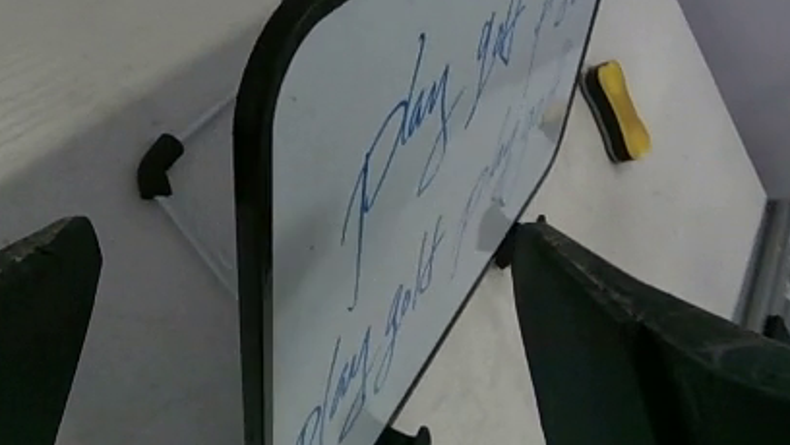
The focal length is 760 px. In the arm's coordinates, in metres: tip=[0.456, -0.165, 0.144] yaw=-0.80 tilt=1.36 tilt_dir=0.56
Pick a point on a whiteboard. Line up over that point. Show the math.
Whiteboard: pixel (409, 86)
Where the gripper would land: (283, 242)
Offset right in the image ≈ 0.035 m
Offset up in the image ≈ 0.046 m
Image right, in the arm's axes = (cos(yaw), sin(yaw)) = (cos(-0.80), sin(-0.80)) = (0.697, -0.717)
Image up, in the arm's axes = (-sin(yaw), cos(yaw)) = (0.717, 0.697)
Move = offset right · image right + offset up · image up = 0.035 · (0.697, -0.717) + 0.046 · (0.717, 0.697) = (0.057, 0.007) m
Target = tip + move = (0.456, -0.165) + (0.057, 0.007) = (0.513, -0.158) m
Distance to move = √(0.057² + 0.007²) = 0.057 m
Lined up already (within 0.02 m)? 0.057 ≥ 0.02, so no
